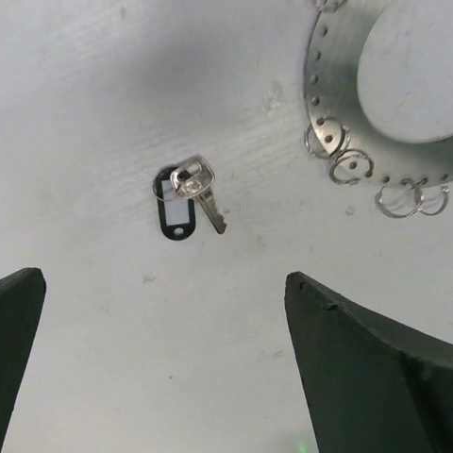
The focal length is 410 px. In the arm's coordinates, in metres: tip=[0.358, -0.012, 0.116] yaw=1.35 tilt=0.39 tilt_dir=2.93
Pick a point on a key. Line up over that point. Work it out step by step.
Key: pixel (192, 184)
Going straight down, the gripper lands at: (171, 177)
Error right in the image ≈ 0.013 m
Error up in the image ≈ -0.005 m
Image right, in the arm's axes = (cos(yaw), sin(yaw)) = (cos(1.35), sin(1.35)) = (0.219, 0.976)
Image up, in the arm's axes = (-sin(yaw), cos(yaw)) = (-0.976, 0.219)
Move = error right × image right + error up × image up = 0.013 × (0.219, 0.976) + (-0.005) × (-0.976, 0.219) = (0.008, 0.012) m
New position = tip + move = (0.358, -0.012) + (0.008, 0.012) = (0.366, 0.000) m
Length of the move = √(0.008² + 0.012²) = 0.014 m
Already lined up (within 0.02 m)? 0.014 < 0.02, so yes
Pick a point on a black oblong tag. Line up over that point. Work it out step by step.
Black oblong tag: pixel (175, 208)
Going straight down, the gripper lands at: (171, 177)
Error right in the image ≈ 0.003 m
Error up in the image ≈ -0.021 m
Image right, in the arm's axes = (cos(yaw), sin(yaw)) = (cos(1.35), sin(1.35)) = (0.219, 0.976)
Image up, in the arm's axes = (-sin(yaw), cos(yaw)) = (-0.976, 0.219)
Move = error right × image right + error up × image up = 0.003 × (0.219, 0.976) + (-0.021) × (-0.976, 0.219) = (0.021, -0.002) m
New position = tip + move = (0.358, -0.012) + (0.021, -0.002) = (0.379, -0.014) m
Length of the move = √(0.021² + (-0.002)²) = 0.021 m
Already lined up (within 0.02 m)? 0.021 ≥ 0.02, so no
